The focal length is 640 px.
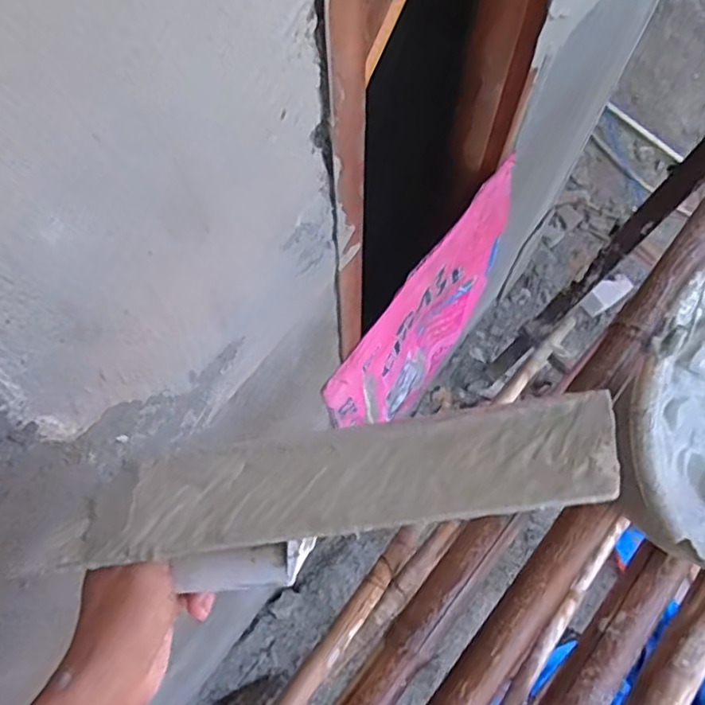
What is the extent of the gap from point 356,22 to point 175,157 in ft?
0.587

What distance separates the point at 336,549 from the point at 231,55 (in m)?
1.943

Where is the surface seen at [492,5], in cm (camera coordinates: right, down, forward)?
(18.5, -45.8, 83.9)

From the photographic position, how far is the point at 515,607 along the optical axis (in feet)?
1.921

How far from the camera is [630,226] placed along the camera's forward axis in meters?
1.460

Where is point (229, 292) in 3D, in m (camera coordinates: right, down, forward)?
(-0.103, -0.050, 0.531)

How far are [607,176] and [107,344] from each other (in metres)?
2.674

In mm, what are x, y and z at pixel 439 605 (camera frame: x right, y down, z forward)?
(80, 232, 586)

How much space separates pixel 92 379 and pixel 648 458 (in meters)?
0.384

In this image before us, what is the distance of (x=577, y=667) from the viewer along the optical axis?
564 millimetres

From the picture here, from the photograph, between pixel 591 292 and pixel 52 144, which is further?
pixel 591 292

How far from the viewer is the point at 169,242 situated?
41.4 cm

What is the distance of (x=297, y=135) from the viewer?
47.0 centimetres

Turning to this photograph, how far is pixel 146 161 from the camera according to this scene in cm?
34.9

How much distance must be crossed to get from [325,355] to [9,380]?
1.877 ft

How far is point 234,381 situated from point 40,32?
17.28 inches

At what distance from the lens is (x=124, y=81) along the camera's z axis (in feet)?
0.996

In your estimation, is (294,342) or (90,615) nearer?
(90,615)

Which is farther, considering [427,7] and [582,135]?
[582,135]

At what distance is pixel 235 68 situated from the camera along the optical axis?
0.365 metres

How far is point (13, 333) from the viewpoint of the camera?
343mm

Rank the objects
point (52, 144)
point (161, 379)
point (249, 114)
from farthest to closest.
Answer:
point (161, 379) → point (249, 114) → point (52, 144)

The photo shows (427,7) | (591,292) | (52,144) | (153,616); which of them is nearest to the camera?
(52,144)
